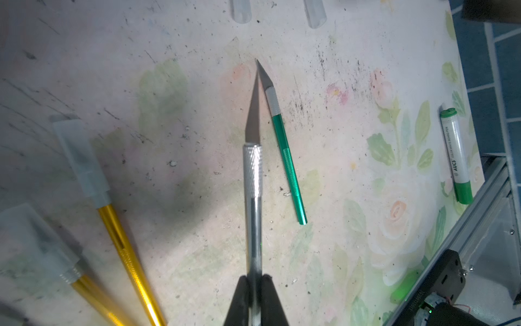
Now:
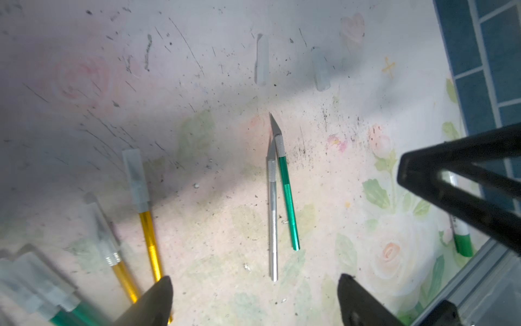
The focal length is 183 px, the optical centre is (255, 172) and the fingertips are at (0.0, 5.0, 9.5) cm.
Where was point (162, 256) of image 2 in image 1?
[142, 258]
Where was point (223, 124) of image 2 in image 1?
[196, 77]
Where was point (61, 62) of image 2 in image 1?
out of view
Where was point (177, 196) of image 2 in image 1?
[149, 180]
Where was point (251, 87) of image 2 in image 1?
[228, 24]
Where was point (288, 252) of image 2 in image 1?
[294, 228]
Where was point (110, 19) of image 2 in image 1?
out of view
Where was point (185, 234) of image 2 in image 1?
[167, 226]
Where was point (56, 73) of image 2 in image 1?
out of view
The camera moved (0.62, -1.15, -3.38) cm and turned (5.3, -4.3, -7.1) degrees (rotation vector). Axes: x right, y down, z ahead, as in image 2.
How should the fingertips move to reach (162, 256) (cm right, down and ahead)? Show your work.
In image 1: (142, 258)
Lens distortion: small
Without the rotation = (142, 258) rotated by (-5.3, 4.3, 7.1) degrees = (145, 261)
Shift in x = 145 - 162 = -17 px
Pixels from centre = 145 - 255 = -110 px
Depth = (focal length * move right - pixels from centre * move ahead) / shift = (183 * 0.62 - (-110) * (-3.38)) / (-17) = (113.46 - 371.8) / (-17) = -258.34 / (-17) = 15.2 cm
Right of the camera ≈ -7.7 cm
Down from the camera ≈ 6.5 cm
Offset = (right, down, depth) - fingertips = (-7.7, 6.5, 15.2) - (0.0, 5.0, 9.5) = (-7.7, 1.5, 5.7) cm
Is that point where the fingertips would close? no
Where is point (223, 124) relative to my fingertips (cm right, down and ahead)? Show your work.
In image 1: (196, 77)
Lens distortion: small
Without the rotation = (196, 77) rotated by (-5.3, 4.3, 7.1) degrees = (223, 94)
Shift in y = 94 - 124 = -30 px
Pixels from centre = 94 - 172 = -78 px
Depth = (focal length * move down - pixels from centre * move ahead) / shift = (183 * (-1.15) - (-78) * (-3.38)) / (-30) = (-210.45 - 263.64) / (-30) = -474.09 / (-30) = 15.8 cm
Right of the camera ≈ -2.8 cm
Down from the camera ≈ -3.9 cm
Offset = (right, down, depth) - fingertips = (-2.8, -3.9, 15.8) - (0.0, 5.0, 9.5) = (-2.8, -8.9, 6.3) cm
Is that point where the fingertips would close? no
